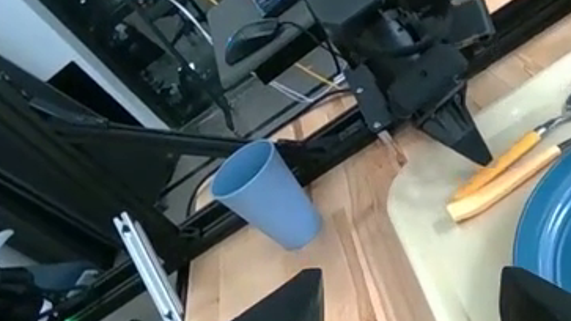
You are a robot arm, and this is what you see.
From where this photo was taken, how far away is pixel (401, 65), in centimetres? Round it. 42 centimetres.
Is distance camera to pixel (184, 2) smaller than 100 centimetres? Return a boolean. False
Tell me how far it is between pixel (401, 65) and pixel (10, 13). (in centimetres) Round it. 344 centimetres.
